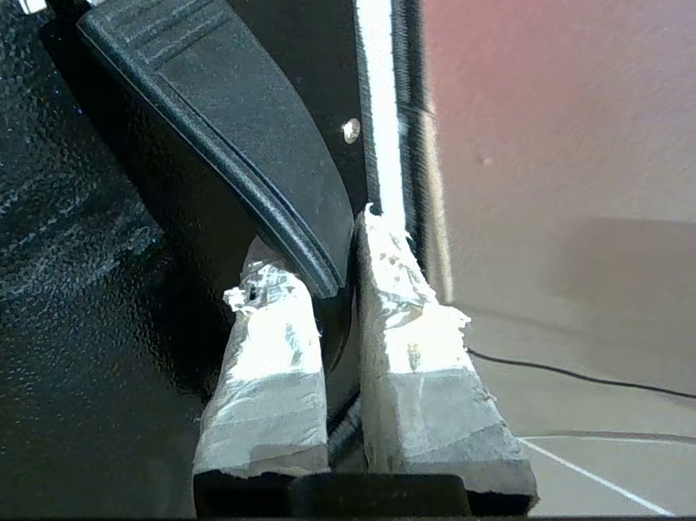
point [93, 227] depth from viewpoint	11.0cm.
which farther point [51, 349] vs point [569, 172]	Point [569, 172].
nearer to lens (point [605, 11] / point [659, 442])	Point [605, 11].
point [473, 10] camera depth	30.8cm.
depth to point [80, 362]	11.1cm.
